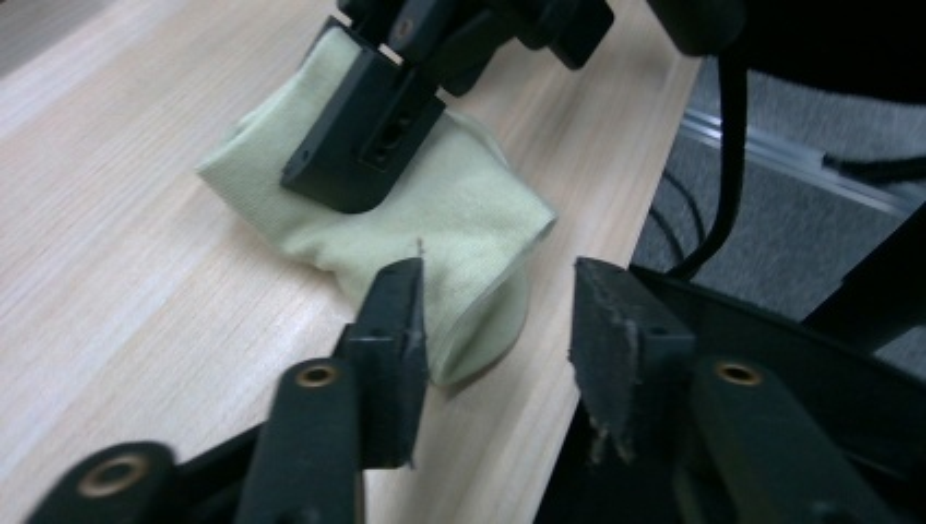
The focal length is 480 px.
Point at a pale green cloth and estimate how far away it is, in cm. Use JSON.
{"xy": [461, 212], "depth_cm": 12.1}
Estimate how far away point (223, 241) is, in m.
0.138
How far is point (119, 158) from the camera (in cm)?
14.8
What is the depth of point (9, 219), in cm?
13.5
